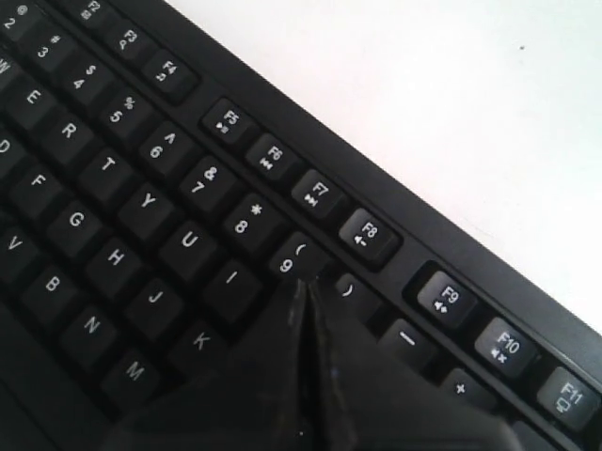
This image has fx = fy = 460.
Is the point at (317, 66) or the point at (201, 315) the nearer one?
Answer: The point at (201, 315).
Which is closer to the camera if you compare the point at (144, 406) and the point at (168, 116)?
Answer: The point at (144, 406).
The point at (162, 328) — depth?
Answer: 13.8 centimeters.
